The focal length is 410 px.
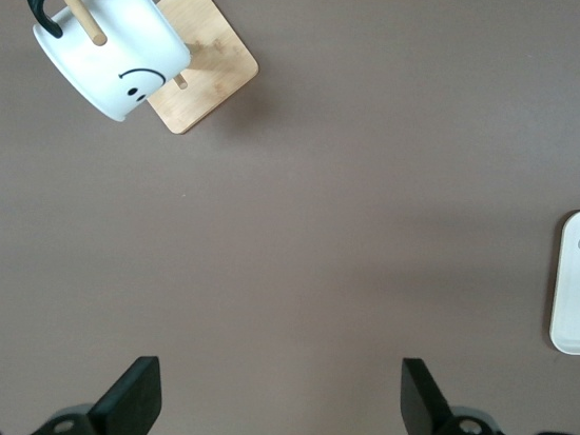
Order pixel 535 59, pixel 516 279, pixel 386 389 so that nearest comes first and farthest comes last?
pixel 535 59
pixel 516 279
pixel 386 389

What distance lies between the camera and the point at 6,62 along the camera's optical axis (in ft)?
2.069

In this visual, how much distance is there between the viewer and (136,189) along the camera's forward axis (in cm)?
63.6

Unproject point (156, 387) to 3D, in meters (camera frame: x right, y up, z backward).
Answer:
(-0.048, -0.062, -0.149)

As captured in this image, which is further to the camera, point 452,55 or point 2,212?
point 2,212

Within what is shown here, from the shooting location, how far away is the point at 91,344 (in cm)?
67.8

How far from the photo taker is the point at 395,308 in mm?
620

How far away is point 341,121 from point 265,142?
0.378 feet

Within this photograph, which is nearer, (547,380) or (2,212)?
(547,380)

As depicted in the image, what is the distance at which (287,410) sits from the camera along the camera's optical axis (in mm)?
660

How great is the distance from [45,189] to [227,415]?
0.464 meters

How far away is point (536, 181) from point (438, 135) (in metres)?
0.158

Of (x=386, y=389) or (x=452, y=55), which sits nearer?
(x=452, y=55)

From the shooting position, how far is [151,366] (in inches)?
5.66

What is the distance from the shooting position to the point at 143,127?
24.51 inches

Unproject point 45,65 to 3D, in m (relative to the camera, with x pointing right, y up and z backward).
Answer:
(-0.364, 0.227, -0.625)

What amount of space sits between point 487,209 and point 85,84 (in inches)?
20.80

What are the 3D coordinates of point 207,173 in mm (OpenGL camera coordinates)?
(-124, 67, -622)

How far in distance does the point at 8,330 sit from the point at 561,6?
3.191 ft

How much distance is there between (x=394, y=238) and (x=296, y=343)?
226 millimetres

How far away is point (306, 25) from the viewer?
1.903 feet

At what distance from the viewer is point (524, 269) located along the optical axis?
59.3 cm

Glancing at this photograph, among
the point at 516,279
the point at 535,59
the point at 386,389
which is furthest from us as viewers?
the point at 386,389
